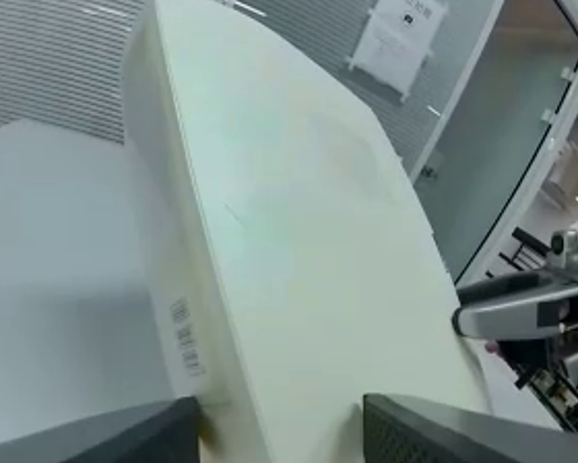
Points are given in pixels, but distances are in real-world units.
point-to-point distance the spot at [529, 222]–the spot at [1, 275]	443.8 centimeters
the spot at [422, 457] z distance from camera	5.9 centimeters
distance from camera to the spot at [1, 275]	23.4 centimeters
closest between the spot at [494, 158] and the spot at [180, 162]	the spot at [180, 162]
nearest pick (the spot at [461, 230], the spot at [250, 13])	the spot at [250, 13]
